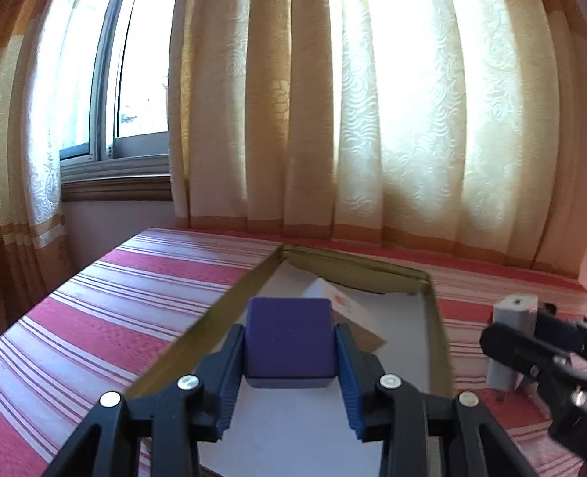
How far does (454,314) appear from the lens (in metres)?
0.308

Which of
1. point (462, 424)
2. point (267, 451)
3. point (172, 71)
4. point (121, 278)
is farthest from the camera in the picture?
point (172, 71)

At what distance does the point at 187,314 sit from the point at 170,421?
23.8 centimetres

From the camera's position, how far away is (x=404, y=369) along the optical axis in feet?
0.690

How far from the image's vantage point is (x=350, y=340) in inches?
3.95

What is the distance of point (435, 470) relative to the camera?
11.0cm

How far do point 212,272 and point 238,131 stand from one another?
0.245 meters

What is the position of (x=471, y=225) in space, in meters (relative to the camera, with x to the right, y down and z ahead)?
(0.367, -0.036, 0.467)

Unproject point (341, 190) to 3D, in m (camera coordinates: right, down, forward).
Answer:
(0.085, -0.085, 0.464)

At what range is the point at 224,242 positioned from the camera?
18.67 inches

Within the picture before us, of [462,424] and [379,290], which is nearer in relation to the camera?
[462,424]

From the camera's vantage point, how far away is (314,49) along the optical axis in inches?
14.33

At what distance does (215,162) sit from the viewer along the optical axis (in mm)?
468

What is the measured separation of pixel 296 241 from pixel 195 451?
454 millimetres

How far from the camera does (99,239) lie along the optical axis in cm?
61.6

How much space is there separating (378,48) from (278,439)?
1.810 feet

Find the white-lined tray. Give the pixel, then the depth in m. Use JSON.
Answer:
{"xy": [440, 336], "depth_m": 0.202}

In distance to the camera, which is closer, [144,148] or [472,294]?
[472,294]

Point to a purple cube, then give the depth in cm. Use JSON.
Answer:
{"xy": [290, 343], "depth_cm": 10.4}
